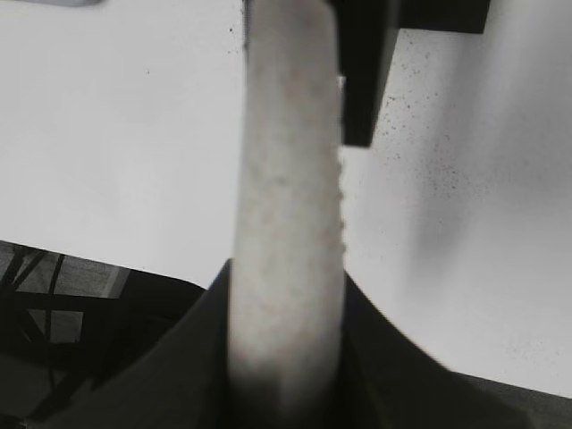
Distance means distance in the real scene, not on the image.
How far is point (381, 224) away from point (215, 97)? 10.2 cm
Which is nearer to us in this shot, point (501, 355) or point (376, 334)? Point (376, 334)
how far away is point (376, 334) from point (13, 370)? 50.6 cm
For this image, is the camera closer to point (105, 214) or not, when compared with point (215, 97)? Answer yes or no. No
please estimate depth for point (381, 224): 22.2 cm
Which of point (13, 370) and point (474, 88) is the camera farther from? Point (13, 370)
